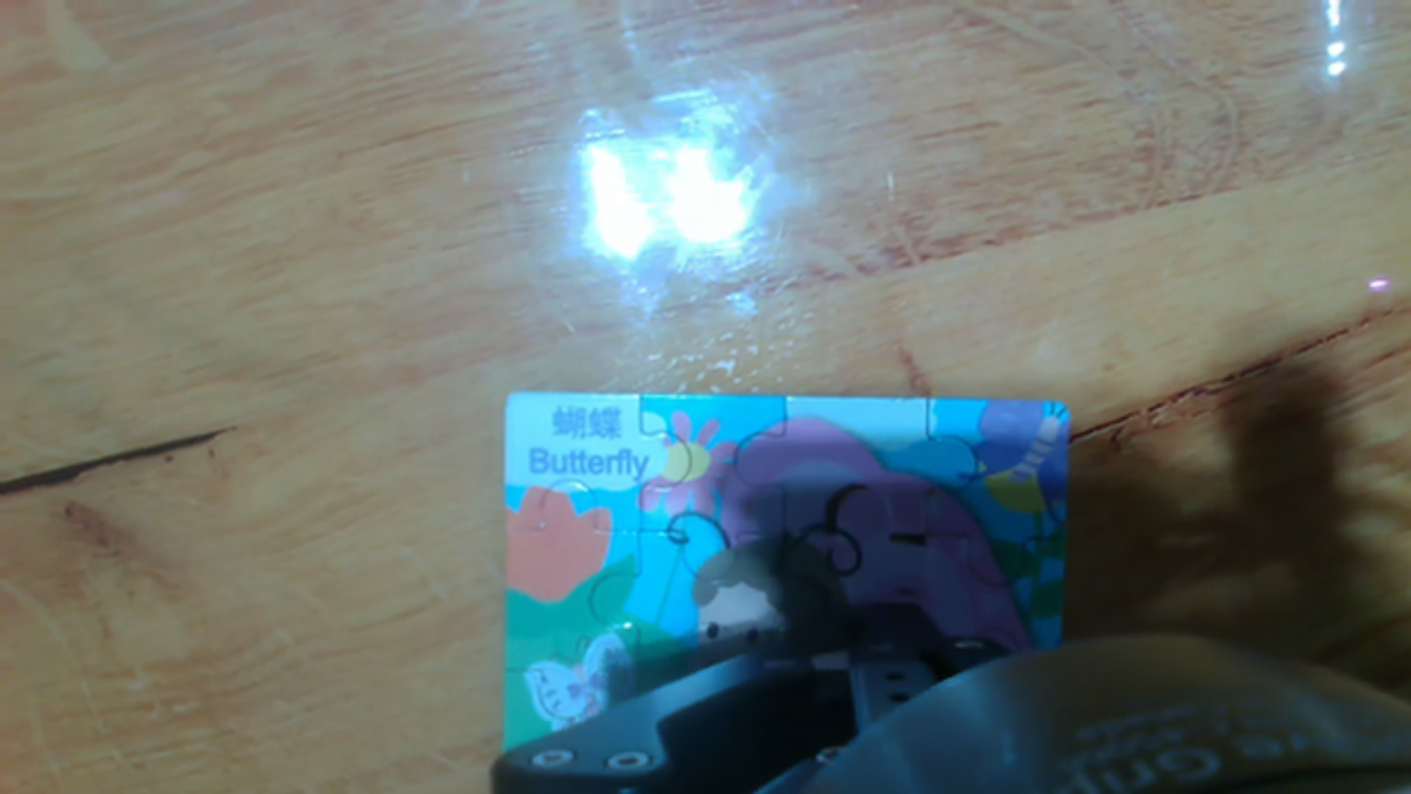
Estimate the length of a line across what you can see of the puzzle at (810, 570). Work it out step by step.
True span ≈ 12.1 cm
Edges: (508, 570), (1063, 570)
Span in pixels = 1063 - 508 = 555 px
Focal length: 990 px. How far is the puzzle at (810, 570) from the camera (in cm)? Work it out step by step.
Depth = focal length · true span / span in pixels = 990 · 12.1 / 555 = 21.6 cm
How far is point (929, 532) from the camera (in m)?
0.217
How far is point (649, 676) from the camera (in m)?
0.218
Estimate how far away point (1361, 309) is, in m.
0.215
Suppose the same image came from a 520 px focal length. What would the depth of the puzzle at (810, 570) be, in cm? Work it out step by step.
Depth = focal length · true span / span in pixels = 520 · 12.1 / 555 = 11.3 cm
